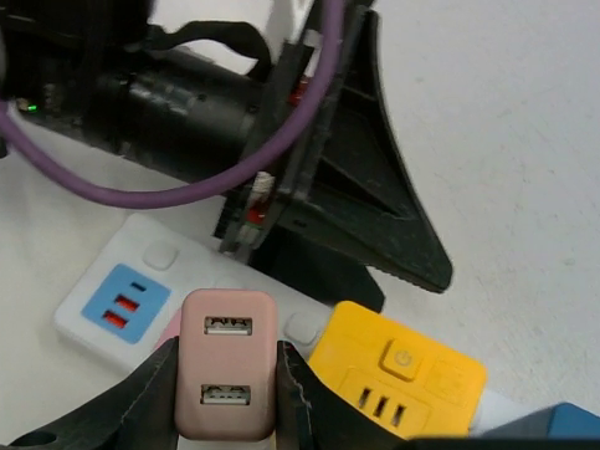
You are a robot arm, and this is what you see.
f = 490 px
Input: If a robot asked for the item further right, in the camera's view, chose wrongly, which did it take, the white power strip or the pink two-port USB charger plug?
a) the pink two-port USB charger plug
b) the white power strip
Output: b
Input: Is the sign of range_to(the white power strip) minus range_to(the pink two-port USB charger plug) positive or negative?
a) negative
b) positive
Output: b
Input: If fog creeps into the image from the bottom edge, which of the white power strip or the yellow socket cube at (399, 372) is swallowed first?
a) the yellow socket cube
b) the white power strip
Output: a
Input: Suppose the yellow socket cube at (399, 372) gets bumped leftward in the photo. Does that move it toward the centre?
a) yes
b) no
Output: a
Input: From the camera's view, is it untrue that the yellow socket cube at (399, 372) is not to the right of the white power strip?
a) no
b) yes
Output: b
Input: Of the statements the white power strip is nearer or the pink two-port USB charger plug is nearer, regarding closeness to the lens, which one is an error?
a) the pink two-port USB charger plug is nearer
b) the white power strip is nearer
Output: b
